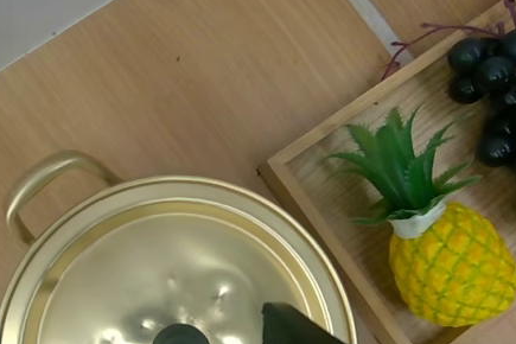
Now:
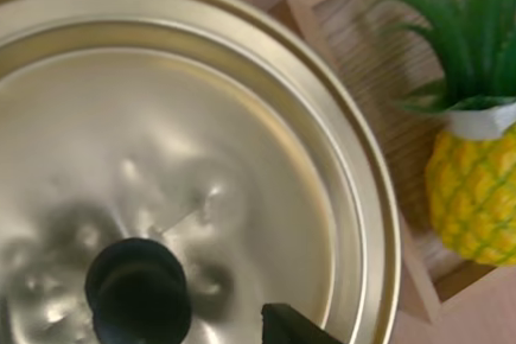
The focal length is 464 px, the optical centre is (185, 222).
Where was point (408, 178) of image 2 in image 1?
[383, 267]
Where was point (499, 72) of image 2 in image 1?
[411, 194]
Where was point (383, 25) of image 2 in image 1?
[341, 165]
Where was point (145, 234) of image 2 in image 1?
[183, 321]
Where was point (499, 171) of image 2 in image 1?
[428, 257]
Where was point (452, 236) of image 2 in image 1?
[416, 307]
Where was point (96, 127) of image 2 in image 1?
[150, 261]
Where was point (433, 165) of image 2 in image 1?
[391, 257]
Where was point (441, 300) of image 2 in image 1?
out of view
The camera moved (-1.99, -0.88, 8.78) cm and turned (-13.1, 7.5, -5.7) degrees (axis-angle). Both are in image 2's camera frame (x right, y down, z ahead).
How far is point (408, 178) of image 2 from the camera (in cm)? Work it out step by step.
Same point in image 1: (383, 267)
Lens distortion: small
Without the rotation = (383, 267) rotated by (13.1, -7.5, 5.7) degrees = (315, 177)
Disparity in x = 315 − 408 = -93 px
Pixels from centre = 315 − 185 = 130 px
Depth = (focal length × move right − pixels from centre × move ahead) / disparity = (464 × (-1.99) − 130 × 8.78) / (-93) = (-923.36 − 1141.4) / (-93) = -2064.76 / (-93) = 22.2 cm
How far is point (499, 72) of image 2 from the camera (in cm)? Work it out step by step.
Same point in image 1: (411, 194)
Lens distortion: too large to triangulate
Depth ≈ 16.4 cm
